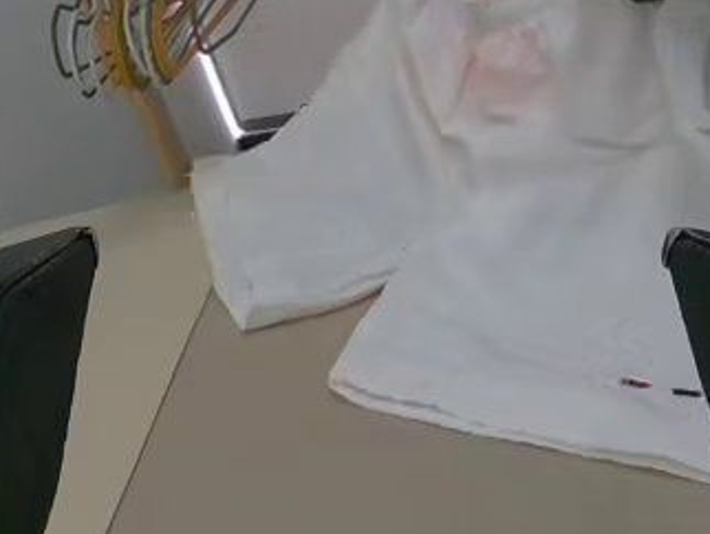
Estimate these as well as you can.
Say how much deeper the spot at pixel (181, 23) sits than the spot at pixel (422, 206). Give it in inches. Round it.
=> 4 inches
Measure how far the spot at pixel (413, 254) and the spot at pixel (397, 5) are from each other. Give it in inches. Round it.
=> 6 inches
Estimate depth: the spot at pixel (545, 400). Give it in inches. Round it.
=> 16 inches
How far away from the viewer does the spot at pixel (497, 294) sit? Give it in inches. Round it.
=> 19 inches
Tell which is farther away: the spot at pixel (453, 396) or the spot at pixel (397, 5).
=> The spot at pixel (397, 5)
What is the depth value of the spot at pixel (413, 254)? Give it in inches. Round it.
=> 22 inches
